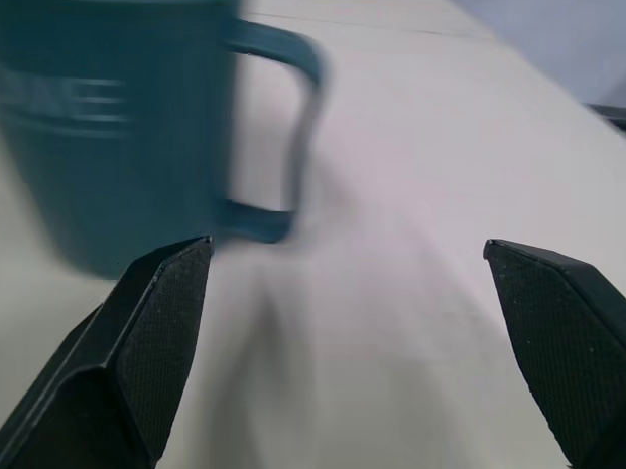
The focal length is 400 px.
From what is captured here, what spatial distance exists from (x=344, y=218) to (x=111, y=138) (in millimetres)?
106

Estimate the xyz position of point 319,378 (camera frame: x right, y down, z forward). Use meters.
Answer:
(0.002, 0.047, 0.128)

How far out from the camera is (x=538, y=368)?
79 mm

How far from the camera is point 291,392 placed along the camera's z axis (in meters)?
0.124

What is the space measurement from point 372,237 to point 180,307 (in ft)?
0.370

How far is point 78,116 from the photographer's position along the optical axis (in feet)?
0.312

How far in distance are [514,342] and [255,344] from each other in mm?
79

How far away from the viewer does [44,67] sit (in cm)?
8.7

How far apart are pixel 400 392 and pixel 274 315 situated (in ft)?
0.162

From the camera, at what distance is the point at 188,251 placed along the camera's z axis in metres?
0.085

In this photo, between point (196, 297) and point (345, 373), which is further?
point (345, 373)

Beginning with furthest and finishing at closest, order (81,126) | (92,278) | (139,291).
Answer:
(92,278), (81,126), (139,291)

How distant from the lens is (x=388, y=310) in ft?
0.498

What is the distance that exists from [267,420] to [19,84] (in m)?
0.108

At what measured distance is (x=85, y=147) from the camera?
0.332 ft

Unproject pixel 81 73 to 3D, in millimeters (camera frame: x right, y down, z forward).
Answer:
(-53, -36, 88)

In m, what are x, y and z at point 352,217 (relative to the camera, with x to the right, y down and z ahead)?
(0.018, -0.008, 0.184)

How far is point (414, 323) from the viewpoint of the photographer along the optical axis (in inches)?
5.89

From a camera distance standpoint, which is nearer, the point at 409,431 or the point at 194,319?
the point at 194,319

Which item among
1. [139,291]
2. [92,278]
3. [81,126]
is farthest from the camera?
[92,278]

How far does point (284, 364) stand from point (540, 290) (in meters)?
0.081

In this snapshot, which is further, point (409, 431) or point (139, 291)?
point (409, 431)

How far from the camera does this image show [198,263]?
0.292 ft
